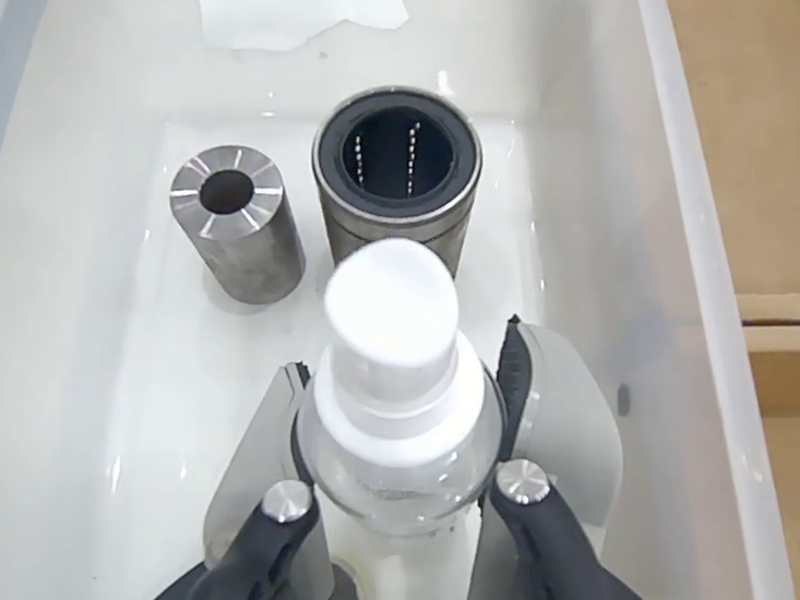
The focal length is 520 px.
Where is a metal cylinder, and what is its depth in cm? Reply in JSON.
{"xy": [236, 232], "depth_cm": 17.2}
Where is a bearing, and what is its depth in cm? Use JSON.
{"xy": [397, 177], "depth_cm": 18.8}
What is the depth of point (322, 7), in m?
0.196
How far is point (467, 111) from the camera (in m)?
0.244
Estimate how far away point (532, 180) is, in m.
0.239
